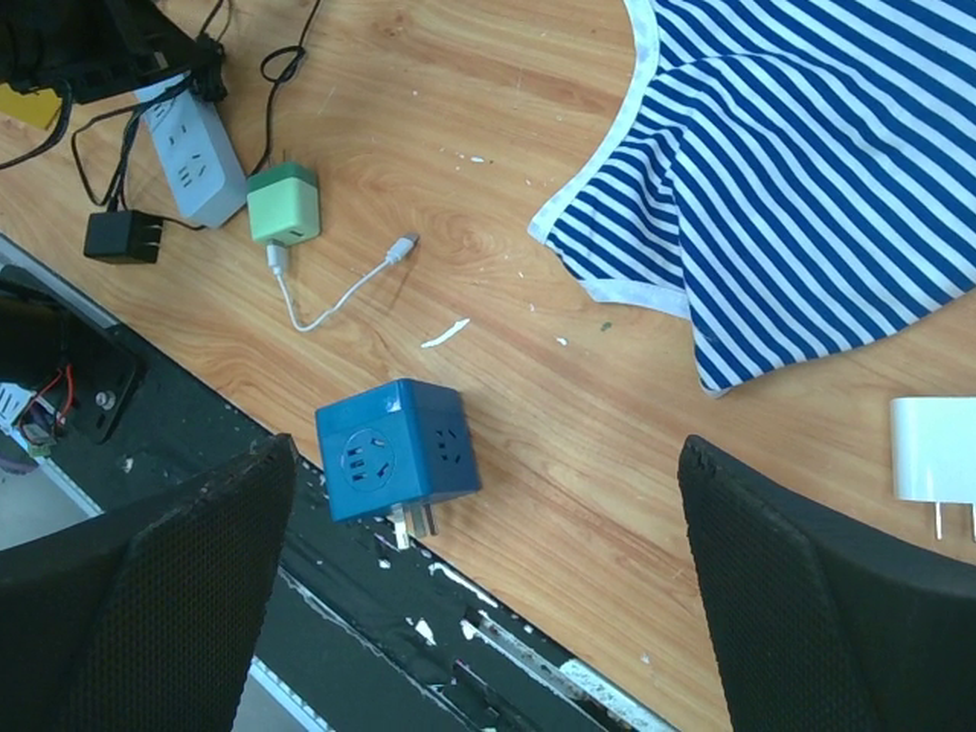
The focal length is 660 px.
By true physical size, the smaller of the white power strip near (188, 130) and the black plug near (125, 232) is the black plug.
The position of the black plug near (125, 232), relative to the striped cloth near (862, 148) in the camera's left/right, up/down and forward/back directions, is 0.437 meters to the left, 0.002 meters down and 0.180 meters forward.
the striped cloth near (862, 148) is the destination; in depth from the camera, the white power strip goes closer
